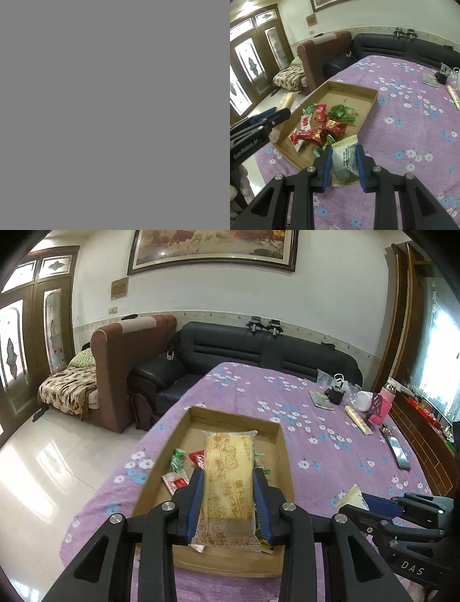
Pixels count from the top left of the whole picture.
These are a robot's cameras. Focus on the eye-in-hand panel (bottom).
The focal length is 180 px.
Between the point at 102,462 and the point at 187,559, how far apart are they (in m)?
1.33

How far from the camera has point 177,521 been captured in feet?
0.23

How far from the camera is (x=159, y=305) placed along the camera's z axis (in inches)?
60.17

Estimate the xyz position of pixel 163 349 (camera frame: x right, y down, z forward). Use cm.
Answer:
(-62.7, -75.6, 152.1)

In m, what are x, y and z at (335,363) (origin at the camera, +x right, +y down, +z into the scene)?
(1.012, -0.602, 1.346)

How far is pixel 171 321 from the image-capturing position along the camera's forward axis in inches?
58.68

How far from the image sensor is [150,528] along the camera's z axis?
6.1 cm

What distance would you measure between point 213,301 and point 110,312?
1479 millimetres

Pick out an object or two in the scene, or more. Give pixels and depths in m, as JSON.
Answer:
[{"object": "cardboard tray", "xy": [281, 448], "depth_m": 0.334}, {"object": "long yellow wafer packet", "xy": [229, 476], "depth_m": 0.118}, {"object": "black sofa", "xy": [259, 350], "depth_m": 1.416}, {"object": "brown armchair", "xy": [129, 365], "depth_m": 1.161}]

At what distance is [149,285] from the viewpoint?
1.38 meters

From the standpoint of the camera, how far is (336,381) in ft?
4.04

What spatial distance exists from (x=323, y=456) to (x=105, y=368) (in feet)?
4.33

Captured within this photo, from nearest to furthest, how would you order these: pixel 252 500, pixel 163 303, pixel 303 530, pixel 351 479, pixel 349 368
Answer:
pixel 303 530 < pixel 252 500 < pixel 351 479 < pixel 349 368 < pixel 163 303

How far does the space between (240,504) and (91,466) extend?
1452 millimetres

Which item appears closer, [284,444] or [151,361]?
[284,444]

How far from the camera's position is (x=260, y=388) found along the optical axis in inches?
23.49

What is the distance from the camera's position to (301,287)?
1.18 m

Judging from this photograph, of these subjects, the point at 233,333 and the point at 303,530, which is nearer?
the point at 303,530
